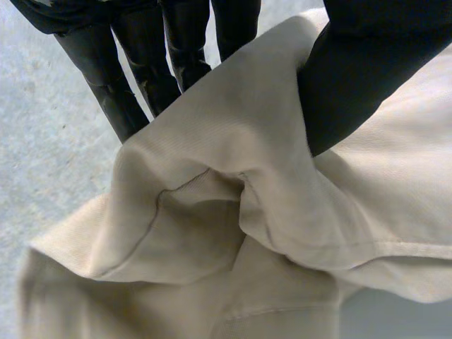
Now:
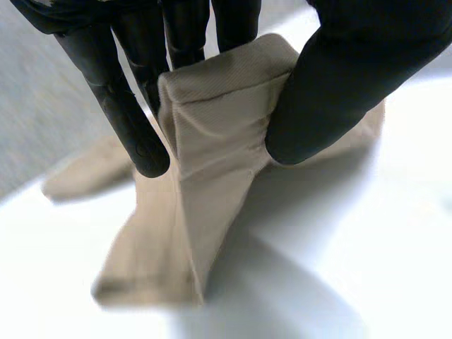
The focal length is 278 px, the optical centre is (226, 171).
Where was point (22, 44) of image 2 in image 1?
[89, 160]
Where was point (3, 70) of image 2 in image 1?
[73, 189]
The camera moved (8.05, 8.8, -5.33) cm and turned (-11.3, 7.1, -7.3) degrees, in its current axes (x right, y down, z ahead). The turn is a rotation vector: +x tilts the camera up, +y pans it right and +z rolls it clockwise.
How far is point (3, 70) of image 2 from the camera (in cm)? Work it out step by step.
Match in image 1: (73, 189)
Lens distortion: small
With the camera's turn undone = (73, 189) rotated by (11.3, -7.1, 7.3) degrees = (24, 109)
Disparity in y = 109 − 70 = 39 px
Pixels from centre = 109 − 171 = -62 px
Depth = (focal length × move down − pixels from centre × move ahead) / disparity = (278 × 8.8 − (-62) × (-5.33)) / 39 = (2446.4 − 330.46) / 39 = 2115.94 / 39 = 54.3 cm
